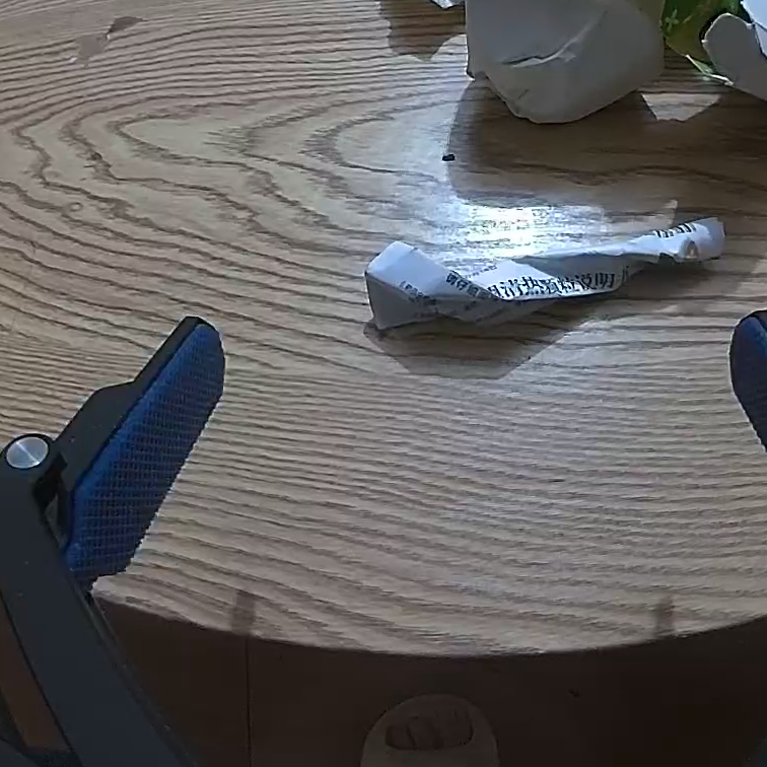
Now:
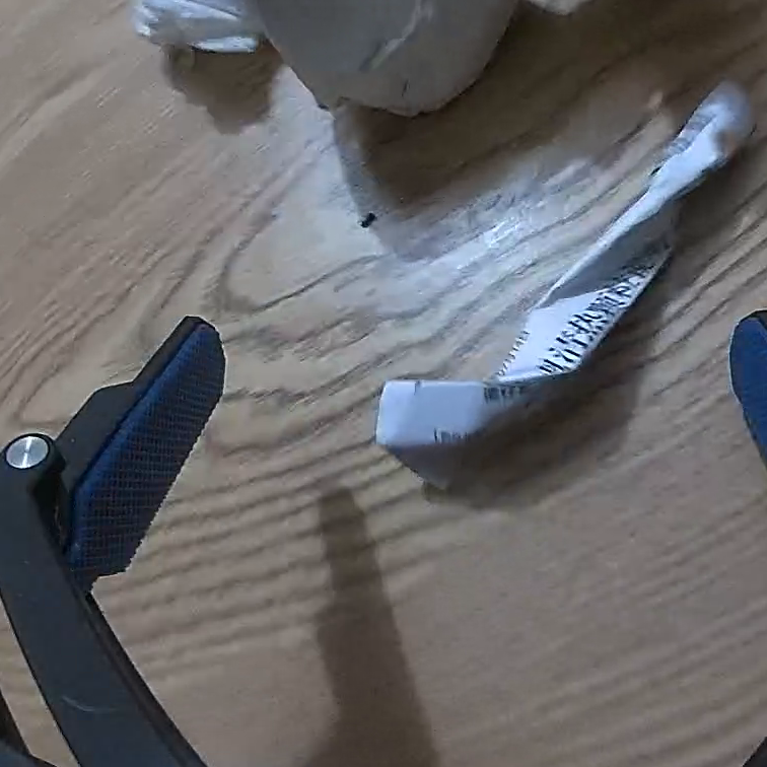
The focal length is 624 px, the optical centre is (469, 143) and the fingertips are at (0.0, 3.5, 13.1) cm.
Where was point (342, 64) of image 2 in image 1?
[496, 54]
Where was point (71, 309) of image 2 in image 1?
[207, 86]
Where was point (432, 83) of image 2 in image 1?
[543, 103]
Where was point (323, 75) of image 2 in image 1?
[480, 54]
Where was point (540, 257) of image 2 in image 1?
[534, 243]
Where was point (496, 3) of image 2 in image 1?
[616, 81]
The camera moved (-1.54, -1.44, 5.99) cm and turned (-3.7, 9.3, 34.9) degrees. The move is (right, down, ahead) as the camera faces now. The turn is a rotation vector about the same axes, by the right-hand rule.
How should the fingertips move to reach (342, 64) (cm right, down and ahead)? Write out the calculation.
In image 1: (496, 54)
Lens distortion: small
Without the rotation = (496, 54) rotated by (3.7, -9.3, -34.9) degrees = (331, 44)
Parallax in y = 44 − 64 = -20 px
Pixels from centre = 44 − 143 = -99 px
Depth = (focal length × move down − pixels from centre × move ahead) / parallax = (624 × (-1.44) − (-99) × 5.99) / (-20) = (-898.56 − (-593.01)) / (-20) = -305.55 / (-20) = 15.3 cm
Right of the camera = (x − centre x) × depth / focal length = (342 − 469) × 15.3 / 624 = -3.1 cm
Down from the camera = (y − centre y) × depth / focal length = (64 − 143) × 15.3 / 624 = -1.9 cm
Offset = (right, down, depth) − fingertips = (-3.1, -1.9, 15.3) − (0.0, 3.5, 13.1) = (-3.1, -5.4, 2.2) cm
Between the fingers? no
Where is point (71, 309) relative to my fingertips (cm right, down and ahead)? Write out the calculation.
In image 1: (207, 86)
Lens distortion: too large to triangulate
Depth by eye ≈ 17.1 cm
Right of the camera ≈ -13.2 cm
Down from the camera ≈ 5.5 cm
Offset = (right, down, depth) − fingertips = (-13.2, 5.5, 17.1) − (0.0, 3.5, 13.1) = (-13.2, 2.0, 4.0) cm
Between the fingers? no
